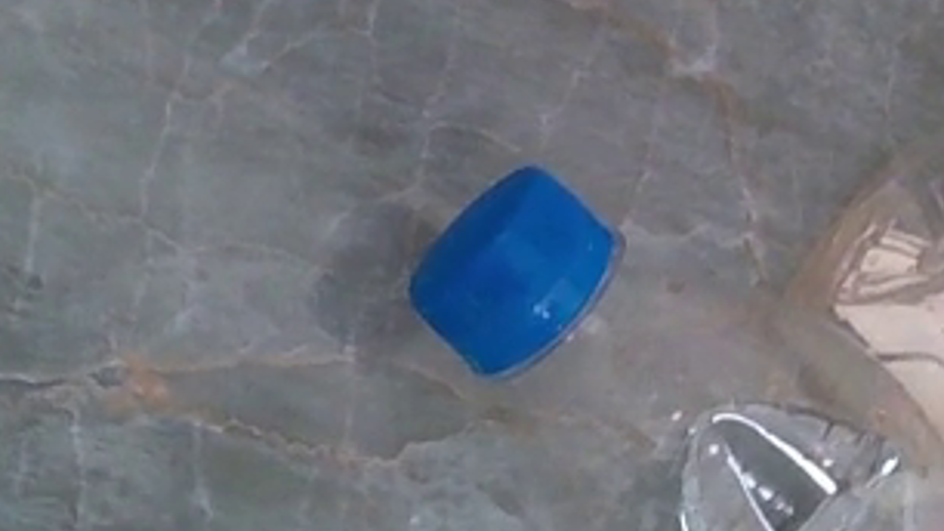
(1) If the blue cap at (519, 263) were spun around to face directly toward the blue-labelled bottle at (760, 520), which side of the picture would it be facing, right or left?
[A] right
[B] left
Solution: A
(2) Is this statement false or true: the blue cap at (519, 263) is not to the left of the blue-labelled bottle at (760, 520)?
[A] false
[B] true
Solution: A
